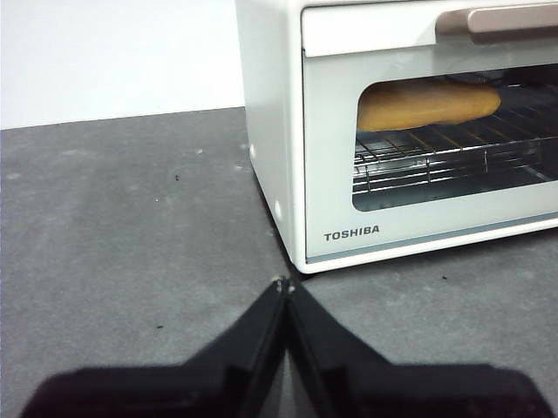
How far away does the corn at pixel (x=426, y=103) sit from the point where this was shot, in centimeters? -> 33.3 cm.
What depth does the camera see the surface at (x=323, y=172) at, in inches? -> 9.8 in.
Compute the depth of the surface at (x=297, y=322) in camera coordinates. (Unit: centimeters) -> 9.7 cm.
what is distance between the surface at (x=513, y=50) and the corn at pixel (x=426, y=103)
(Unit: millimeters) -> 102 mm.
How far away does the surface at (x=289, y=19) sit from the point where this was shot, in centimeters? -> 19.9 cm.
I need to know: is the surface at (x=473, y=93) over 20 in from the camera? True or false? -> False.
